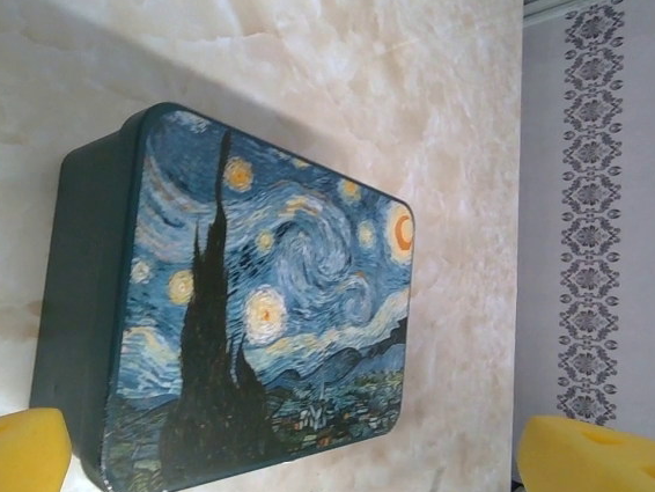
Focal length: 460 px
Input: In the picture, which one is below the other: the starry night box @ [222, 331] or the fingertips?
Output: The fingertips.
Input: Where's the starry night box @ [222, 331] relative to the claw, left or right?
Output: Left.
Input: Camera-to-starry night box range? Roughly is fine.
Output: 6 inches.
